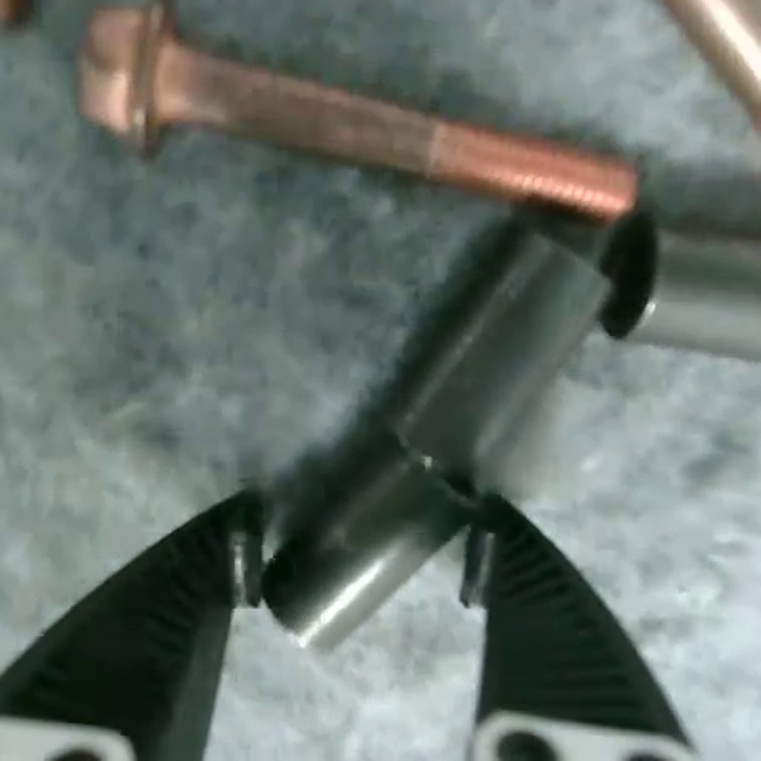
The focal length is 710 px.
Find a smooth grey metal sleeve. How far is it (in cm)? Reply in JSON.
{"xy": [726, 297], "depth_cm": 9.6}
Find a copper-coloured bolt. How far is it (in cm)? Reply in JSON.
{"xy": [148, 83], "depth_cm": 9.3}
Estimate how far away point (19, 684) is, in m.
0.079
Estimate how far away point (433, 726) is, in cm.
13.1
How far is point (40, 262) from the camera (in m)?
0.107
